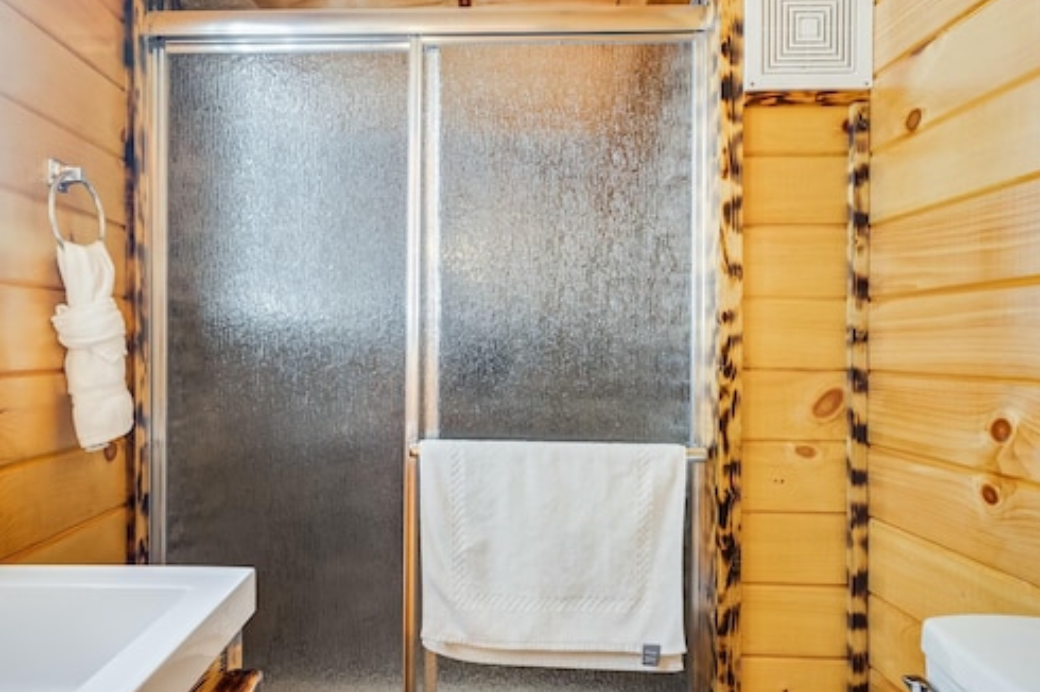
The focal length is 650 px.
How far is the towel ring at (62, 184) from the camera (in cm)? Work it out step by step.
Edge pixels: (57, 160), (57, 244)
Real span ≈ 14.1 cm
Span in pixels = 244 − 160 = 84 px
Distance = focal length × real span ÷ span in pixels = 650 × 14.1 ÷ 84 = 109.1 cm
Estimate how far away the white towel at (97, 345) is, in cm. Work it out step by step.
Edge pixels: (69, 242), (107, 446)
Real span ≈ 34.5 cm
Span in pixels = √((107 − 69)² + (446 − 242)²) = 208 px
Distance = focal length × real span ÷ span in pixels = 650 × 34.5 ÷ 208 = 107.8 cm
